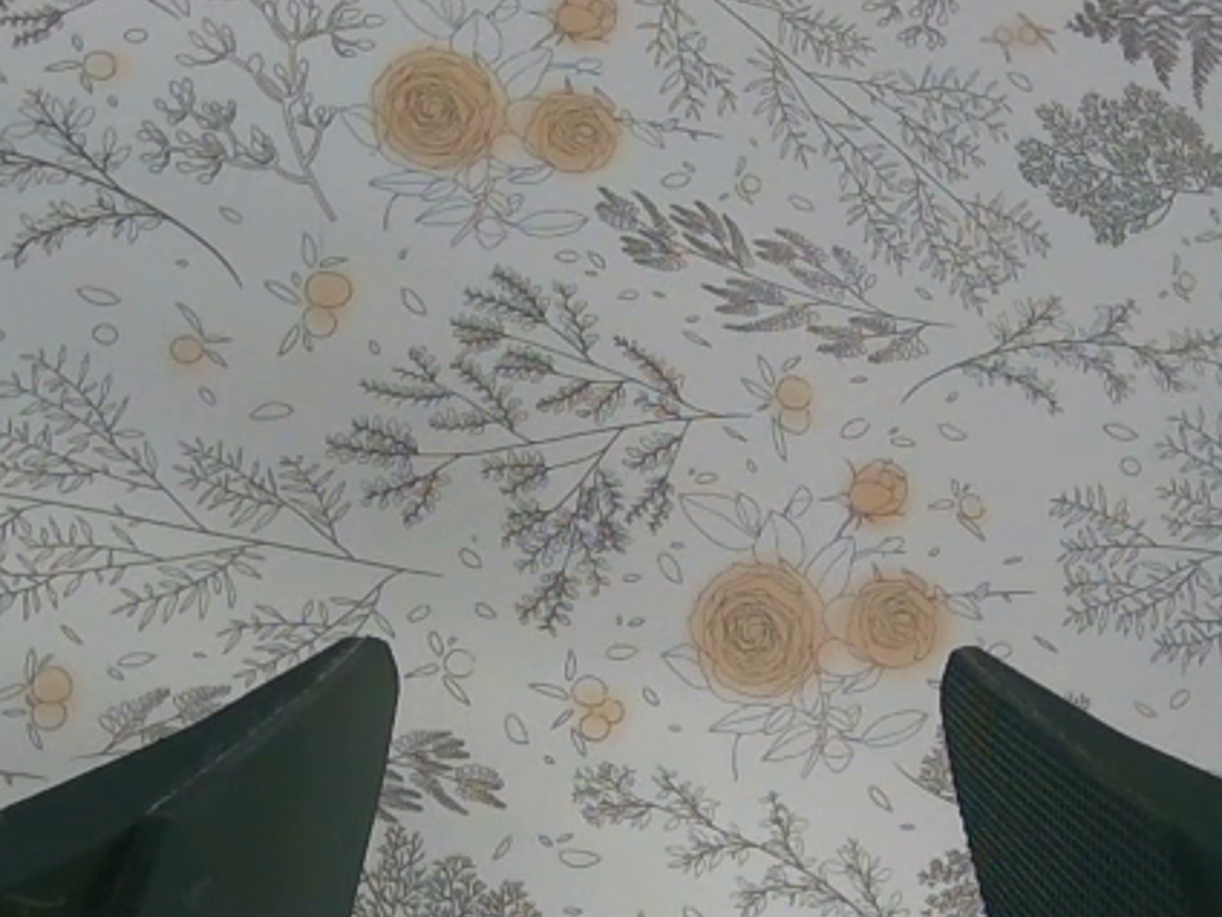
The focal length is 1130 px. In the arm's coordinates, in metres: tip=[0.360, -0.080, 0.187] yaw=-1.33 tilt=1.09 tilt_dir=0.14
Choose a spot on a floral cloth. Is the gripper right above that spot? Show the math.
Floral cloth: at (670, 281)
Going straight down, the gripper lands at: (555, 721)
Offset right in the image ~ 0.031 m
Offset up in the image ~ 0.130 m
Image right, in the arm's axes = (cos(yaw), sin(yaw)) = (cos(-1.33), sin(-1.33)) = (0.238, -0.971)
Image up, in the arm's axes = (-sin(yaw), cos(yaw)) = (0.971, 0.238)
Move = offset right * image right + offset up * image up = 0.031 * (0.238, -0.971) + 0.130 * (0.971, 0.238) = (0.134, 0.001) m
New position = tip + move = (0.360, -0.080) + (0.134, 0.001) = (0.494, -0.079) m
Length of the move = sqrt(0.134**2 + 0.001**2) = 0.134 m
Lined up (within 0.02 m)? 0.134 >= 0.02, so no
